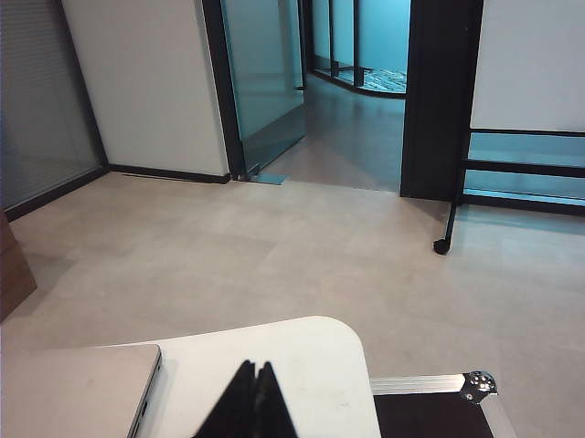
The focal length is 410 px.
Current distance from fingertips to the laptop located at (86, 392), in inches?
Roughly 13.3 inches.
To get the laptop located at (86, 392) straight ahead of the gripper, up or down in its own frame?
Down.
